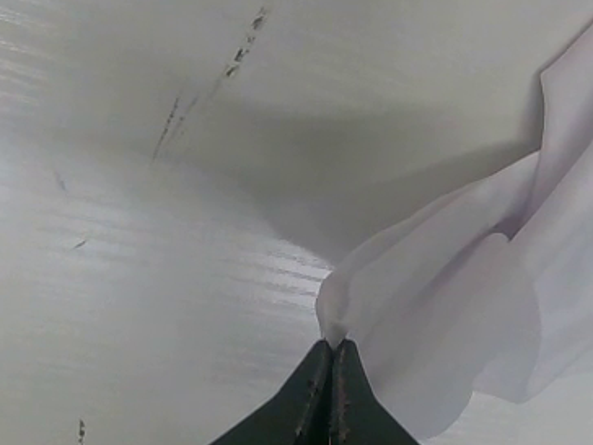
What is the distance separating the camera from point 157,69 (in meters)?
0.164

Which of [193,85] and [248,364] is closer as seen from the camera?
[193,85]

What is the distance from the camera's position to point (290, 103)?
0.174 metres

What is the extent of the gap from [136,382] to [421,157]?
4.36 inches

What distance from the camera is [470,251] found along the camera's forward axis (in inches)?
7.41

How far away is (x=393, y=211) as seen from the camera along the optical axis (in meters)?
0.194

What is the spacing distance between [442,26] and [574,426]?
18.0 centimetres

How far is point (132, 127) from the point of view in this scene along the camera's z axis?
0.168 meters

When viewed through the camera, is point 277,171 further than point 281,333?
No

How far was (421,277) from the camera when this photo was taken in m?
0.186

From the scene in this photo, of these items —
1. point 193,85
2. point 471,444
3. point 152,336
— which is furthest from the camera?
point 471,444

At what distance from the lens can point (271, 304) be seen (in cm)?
19.8

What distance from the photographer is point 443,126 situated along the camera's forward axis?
186 mm

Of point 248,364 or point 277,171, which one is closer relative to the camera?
point 277,171

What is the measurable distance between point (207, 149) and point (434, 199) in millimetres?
70

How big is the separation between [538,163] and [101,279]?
13.1 centimetres

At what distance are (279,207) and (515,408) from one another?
13.4 cm

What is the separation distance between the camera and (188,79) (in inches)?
6.54

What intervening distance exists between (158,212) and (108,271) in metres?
0.022

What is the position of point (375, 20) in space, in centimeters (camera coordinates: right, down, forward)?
(2.1, -5.2, 17.0)

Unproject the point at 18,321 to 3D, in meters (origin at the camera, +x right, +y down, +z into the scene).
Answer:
(-0.077, 0.028, 0.183)

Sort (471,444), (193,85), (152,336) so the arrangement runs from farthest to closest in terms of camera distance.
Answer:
(471,444) → (152,336) → (193,85)

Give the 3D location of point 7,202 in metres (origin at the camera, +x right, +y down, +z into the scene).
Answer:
(-0.072, -0.005, 0.169)
